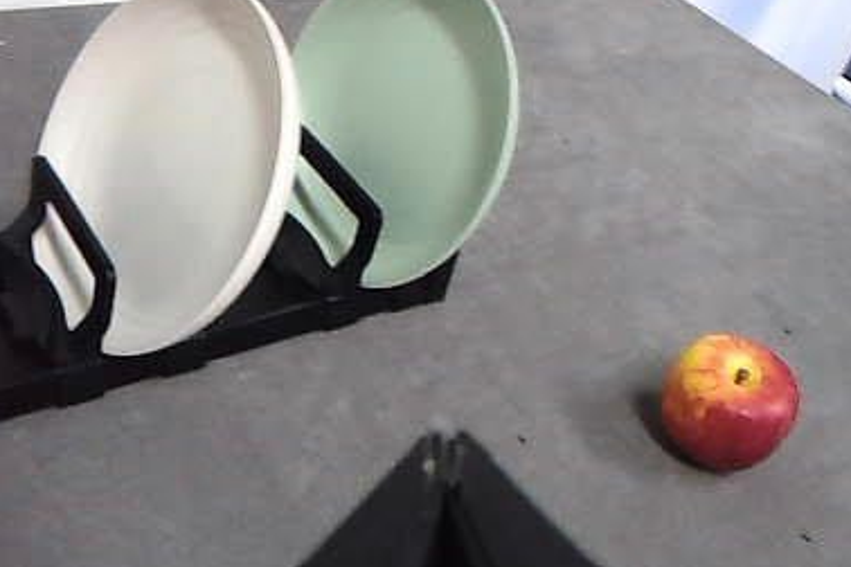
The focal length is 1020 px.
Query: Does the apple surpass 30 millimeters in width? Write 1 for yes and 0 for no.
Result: 1
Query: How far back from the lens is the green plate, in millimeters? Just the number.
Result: 629
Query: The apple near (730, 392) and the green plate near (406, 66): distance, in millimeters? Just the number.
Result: 272
